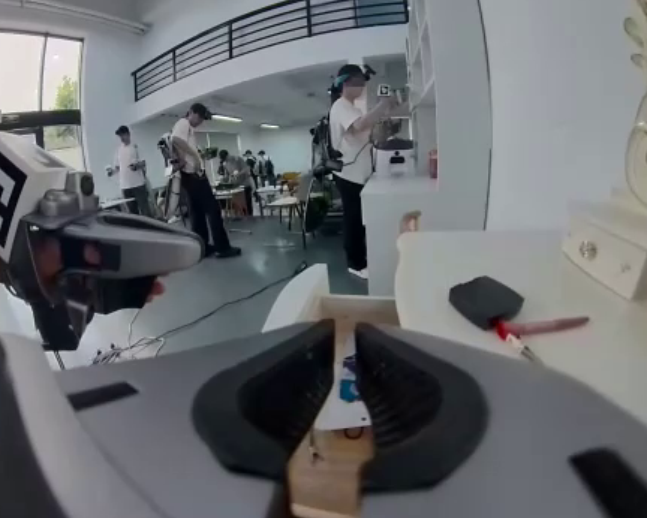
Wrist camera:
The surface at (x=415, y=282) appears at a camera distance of 0.31 meters.
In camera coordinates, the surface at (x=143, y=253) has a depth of 0.15 meters.
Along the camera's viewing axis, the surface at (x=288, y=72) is 2.72 meters out.
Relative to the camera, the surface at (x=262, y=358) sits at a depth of 0.08 meters.
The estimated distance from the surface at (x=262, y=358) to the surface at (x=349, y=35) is 3.83 meters.
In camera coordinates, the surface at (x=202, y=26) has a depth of 2.58 meters.
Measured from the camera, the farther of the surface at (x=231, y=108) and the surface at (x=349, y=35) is the surface at (x=231, y=108).
